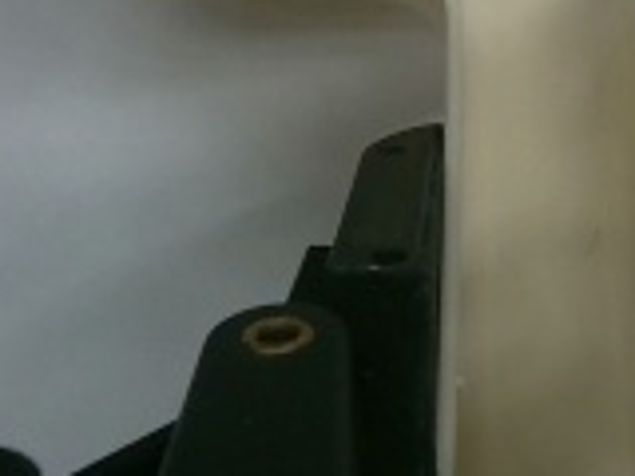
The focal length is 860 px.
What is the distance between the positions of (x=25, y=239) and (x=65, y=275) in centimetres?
1.1

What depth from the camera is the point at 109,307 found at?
172mm

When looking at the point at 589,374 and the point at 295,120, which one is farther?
the point at 295,120

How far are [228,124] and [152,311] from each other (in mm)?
39

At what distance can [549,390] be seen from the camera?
0.09 metres

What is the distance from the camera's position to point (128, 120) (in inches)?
7.13

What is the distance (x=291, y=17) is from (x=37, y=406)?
89 mm

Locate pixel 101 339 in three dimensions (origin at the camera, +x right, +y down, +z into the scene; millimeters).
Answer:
(-39, 18, 170)

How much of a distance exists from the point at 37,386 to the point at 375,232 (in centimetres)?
10.8

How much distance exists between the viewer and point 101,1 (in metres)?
0.19

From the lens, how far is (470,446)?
8.7 cm

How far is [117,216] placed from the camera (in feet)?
0.58

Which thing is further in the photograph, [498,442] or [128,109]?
[128,109]

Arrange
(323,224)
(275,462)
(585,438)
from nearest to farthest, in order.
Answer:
(275,462) < (585,438) < (323,224)

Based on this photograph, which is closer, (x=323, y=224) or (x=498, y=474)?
(x=498, y=474)

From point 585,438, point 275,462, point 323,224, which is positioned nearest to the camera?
point 275,462

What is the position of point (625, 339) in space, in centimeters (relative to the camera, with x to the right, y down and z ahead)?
(3.1, 1.0, 8.5)

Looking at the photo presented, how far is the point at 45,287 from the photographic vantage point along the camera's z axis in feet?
0.57

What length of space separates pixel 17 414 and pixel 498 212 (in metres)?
0.11

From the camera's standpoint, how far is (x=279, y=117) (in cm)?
17.7

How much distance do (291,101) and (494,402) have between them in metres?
0.10

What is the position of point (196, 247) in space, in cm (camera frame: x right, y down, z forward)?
(-2.2, 0.2, 17.3)

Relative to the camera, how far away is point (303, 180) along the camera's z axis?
0.17 metres
